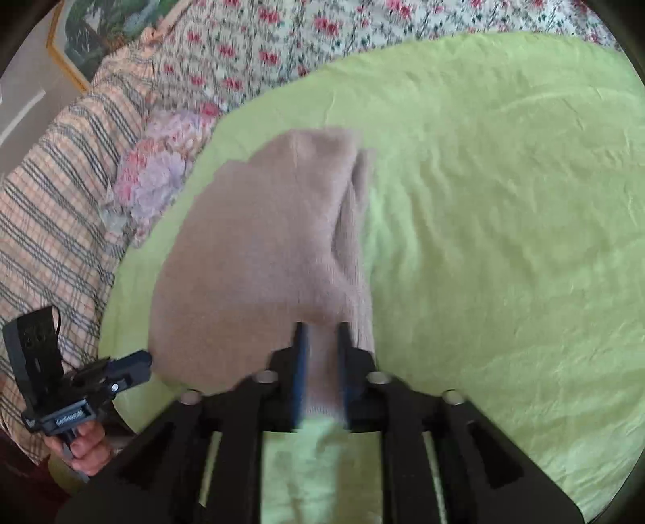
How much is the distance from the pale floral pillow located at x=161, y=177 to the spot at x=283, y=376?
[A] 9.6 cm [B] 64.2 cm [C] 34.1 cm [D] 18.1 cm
[B]
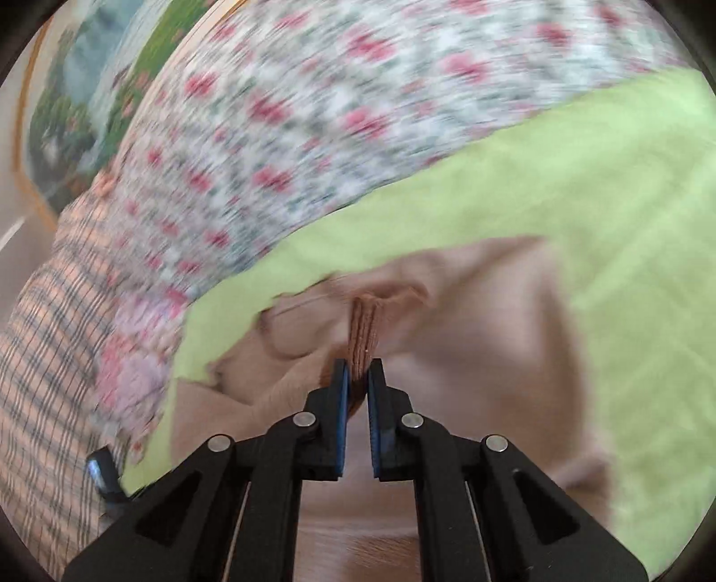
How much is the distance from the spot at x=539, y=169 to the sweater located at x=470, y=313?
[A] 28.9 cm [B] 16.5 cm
[B]
